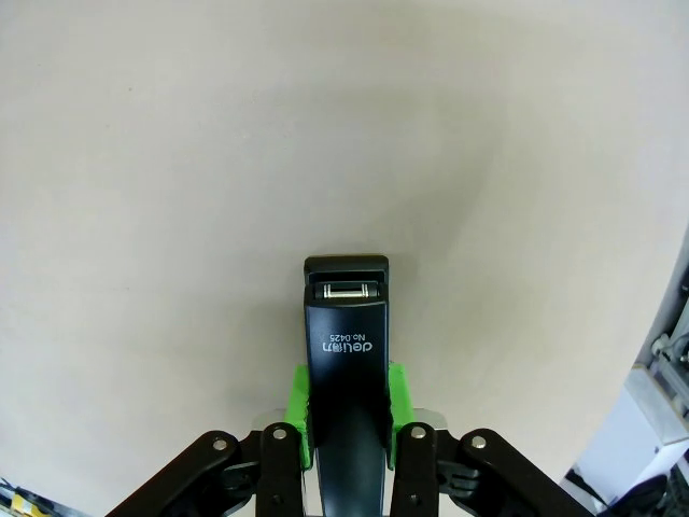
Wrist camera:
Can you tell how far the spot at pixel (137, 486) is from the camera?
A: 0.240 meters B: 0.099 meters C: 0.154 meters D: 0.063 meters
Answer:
A
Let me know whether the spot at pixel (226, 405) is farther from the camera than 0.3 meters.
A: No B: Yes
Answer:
A
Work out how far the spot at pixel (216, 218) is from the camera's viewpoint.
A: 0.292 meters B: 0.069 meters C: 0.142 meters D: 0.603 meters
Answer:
C
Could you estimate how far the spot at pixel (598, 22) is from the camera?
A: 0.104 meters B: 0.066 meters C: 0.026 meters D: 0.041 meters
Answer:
A
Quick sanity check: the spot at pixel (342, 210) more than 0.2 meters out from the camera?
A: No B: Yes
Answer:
A
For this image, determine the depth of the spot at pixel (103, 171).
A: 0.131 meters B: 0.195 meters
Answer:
A
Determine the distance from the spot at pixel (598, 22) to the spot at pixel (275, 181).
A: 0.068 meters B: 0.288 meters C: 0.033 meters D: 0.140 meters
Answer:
D
